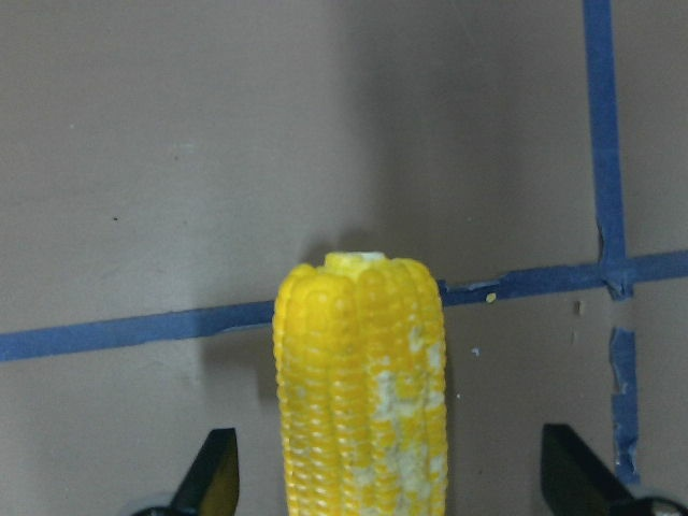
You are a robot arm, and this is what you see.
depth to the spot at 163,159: 16.9 centimeters
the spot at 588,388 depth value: 18.6 centimeters
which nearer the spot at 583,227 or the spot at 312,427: the spot at 312,427
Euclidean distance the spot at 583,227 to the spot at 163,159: 14.9 centimeters
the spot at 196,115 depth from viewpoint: 16.8 centimeters
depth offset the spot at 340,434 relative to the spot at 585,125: -4.0 centimeters
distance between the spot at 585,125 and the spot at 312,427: 13.7 centimeters
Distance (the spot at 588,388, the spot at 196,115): 17.2 centimeters
